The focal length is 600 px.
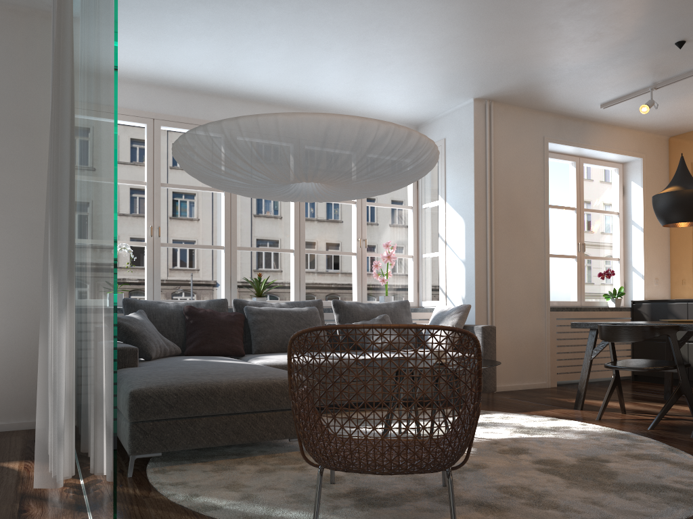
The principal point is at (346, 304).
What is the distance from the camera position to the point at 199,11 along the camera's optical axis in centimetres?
402

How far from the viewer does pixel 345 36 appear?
439cm

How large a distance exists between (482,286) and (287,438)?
3132 mm

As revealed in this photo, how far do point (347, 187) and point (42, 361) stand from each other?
1746mm

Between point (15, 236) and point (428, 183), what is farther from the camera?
point (428, 183)

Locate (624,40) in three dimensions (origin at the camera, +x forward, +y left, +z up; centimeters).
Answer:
(446, -208, 197)

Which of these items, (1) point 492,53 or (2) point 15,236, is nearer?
(2) point 15,236

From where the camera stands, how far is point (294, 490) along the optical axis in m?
2.50

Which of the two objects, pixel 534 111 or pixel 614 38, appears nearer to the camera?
pixel 614 38

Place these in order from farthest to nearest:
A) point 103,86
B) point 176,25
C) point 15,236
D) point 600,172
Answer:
point 600,172 > point 176,25 > point 15,236 > point 103,86

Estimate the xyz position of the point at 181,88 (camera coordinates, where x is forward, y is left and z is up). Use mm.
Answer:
(5358, 1481, 1939)

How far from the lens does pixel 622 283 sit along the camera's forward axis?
6900 mm

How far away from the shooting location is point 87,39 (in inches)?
96.2

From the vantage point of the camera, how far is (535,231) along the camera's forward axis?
599 cm

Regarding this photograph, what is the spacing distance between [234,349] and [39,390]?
221 centimetres

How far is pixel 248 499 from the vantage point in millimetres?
2398

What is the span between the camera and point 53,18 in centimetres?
308

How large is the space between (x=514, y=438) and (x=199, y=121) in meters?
3.87

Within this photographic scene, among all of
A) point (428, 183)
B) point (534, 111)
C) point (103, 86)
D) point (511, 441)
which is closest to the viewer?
point (103, 86)

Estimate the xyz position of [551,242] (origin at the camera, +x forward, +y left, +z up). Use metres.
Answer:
(22.52, -7.73, 2.32)

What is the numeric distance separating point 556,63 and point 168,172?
57147 millimetres

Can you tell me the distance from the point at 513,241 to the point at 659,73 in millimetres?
1864

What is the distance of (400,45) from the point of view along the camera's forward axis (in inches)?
179
